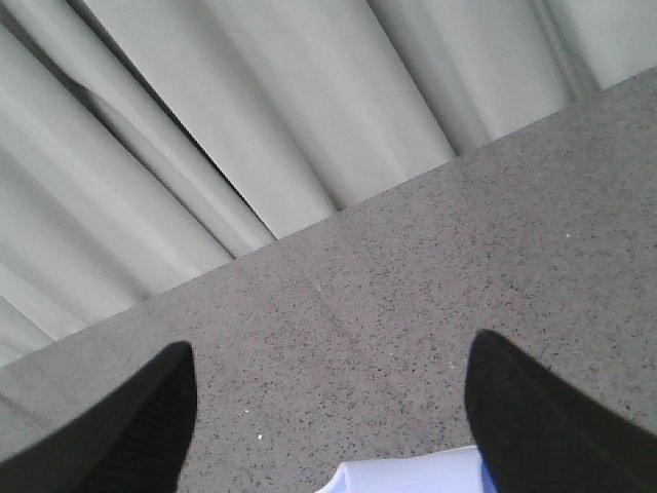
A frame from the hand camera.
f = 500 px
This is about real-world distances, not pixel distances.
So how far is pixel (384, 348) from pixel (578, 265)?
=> ~17.4 centimetres
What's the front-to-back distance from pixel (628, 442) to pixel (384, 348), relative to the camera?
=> 37.8 centimetres.
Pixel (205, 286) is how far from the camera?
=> About 73.0 centimetres from the camera.
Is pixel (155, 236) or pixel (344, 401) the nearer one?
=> It's pixel (344, 401).
